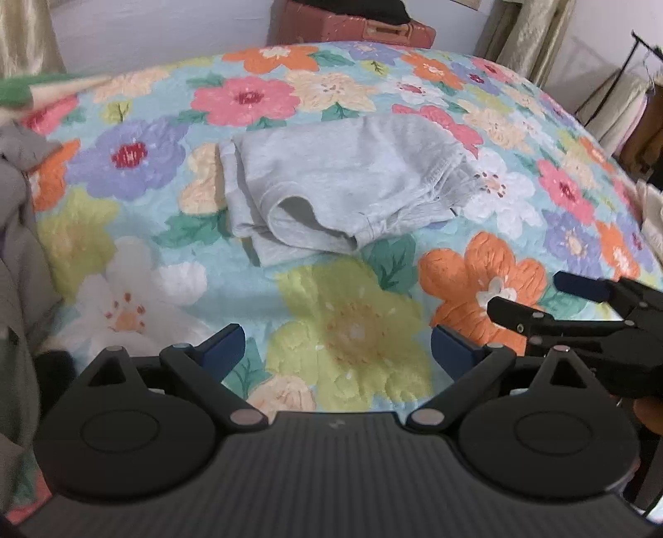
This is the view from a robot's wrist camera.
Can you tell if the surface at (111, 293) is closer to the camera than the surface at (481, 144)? Yes
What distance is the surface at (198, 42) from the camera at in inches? 26.8
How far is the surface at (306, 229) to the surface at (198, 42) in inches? 33.0
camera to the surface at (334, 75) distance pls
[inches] 19.3
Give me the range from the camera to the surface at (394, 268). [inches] 11.4
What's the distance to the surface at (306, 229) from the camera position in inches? 10.2
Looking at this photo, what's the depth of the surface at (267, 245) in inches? 10.1
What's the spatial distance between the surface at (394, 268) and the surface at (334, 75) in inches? 15.7
